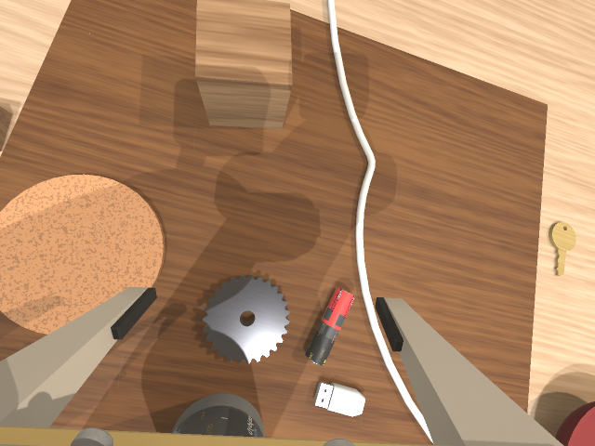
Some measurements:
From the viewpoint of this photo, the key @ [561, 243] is 9.1 inches away.
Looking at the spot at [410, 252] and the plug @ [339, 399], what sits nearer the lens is the plug @ [339, 399].
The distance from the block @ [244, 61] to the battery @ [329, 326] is 6.7 inches.
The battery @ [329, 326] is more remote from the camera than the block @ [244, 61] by 1.1 inches.
